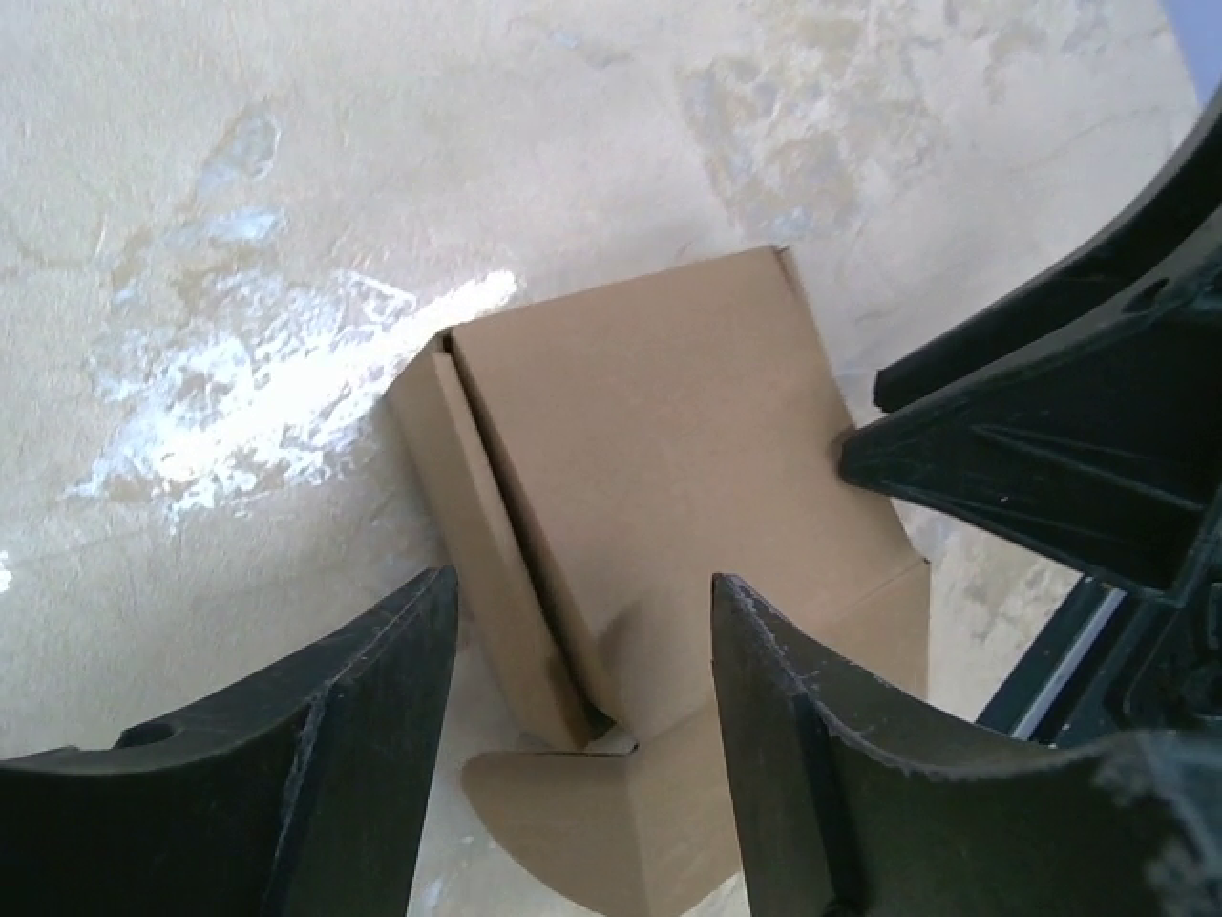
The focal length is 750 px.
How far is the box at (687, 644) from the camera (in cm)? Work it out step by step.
Real size ≈ 14.1 cm
Edge pixels: (599, 290), (736, 840)
Size in the image = √((736 - 599)² + (840 - 290)²) = 567 px
Depth = focal length · real size / size in the image = 750 · 14.1 / 567 = 18.7 cm
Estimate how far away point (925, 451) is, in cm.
18.6
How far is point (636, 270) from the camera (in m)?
0.27
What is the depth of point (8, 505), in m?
0.18
